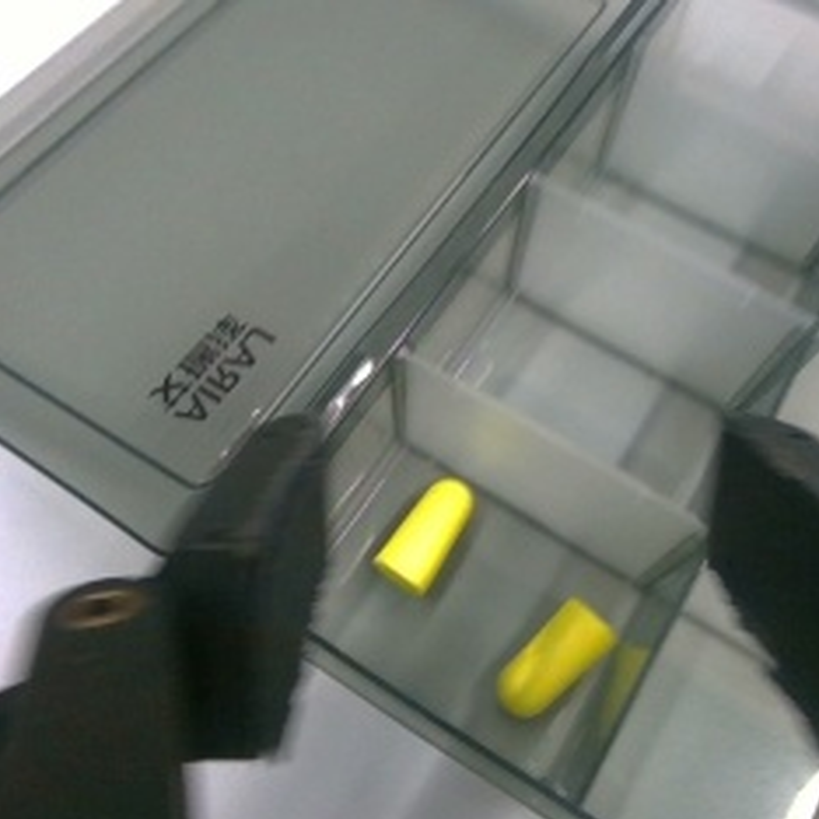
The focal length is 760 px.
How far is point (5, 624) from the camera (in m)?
0.157
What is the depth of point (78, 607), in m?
0.064
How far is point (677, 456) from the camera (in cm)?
17.6
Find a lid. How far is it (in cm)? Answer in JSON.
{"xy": [117, 267], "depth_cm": 19.0}
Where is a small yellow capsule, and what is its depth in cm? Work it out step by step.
Location: (414, 551)
Edges: (395, 583), (461, 484)
Apparent size = √((461 - 395)² + (583 - 484)²) = 119 px
Physical size ≈ 2.4 cm
Distance = focal length × physical size / apparent size = 760 × 2.4 / 119 = 15.3 cm
